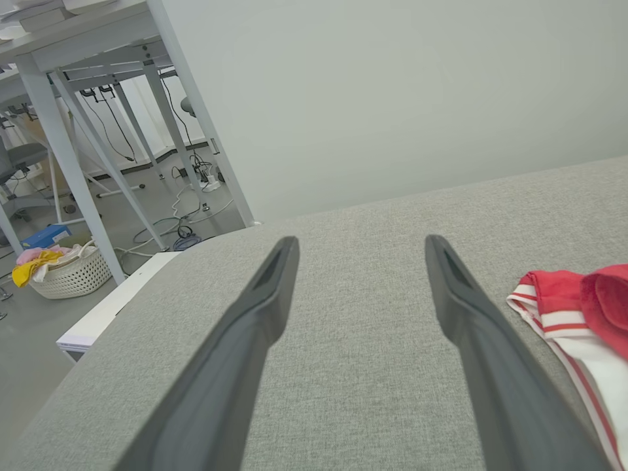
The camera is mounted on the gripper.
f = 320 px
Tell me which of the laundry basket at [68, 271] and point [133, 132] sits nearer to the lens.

Between the laundry basket at [68, 271] and point [133, 132], the one closer to the camera is the laundry basket at [68, 271].

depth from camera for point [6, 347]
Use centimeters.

Point [6, 347] has a depth from the camera of 118.5 centimeters.

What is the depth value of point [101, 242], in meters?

Point [101, 242] lies at roughly 1.079 meters from the camera.

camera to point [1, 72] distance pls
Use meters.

The z-distance from the camera to point [1, 72] is 1.114 meters.

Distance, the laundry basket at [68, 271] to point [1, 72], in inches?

The laundry basket at [68, 271] and point [1, 72] sit about 28.2 inches from each other.

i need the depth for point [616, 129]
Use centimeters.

The camera sees point [616, 129] at a depth of 54.7 centimeters.

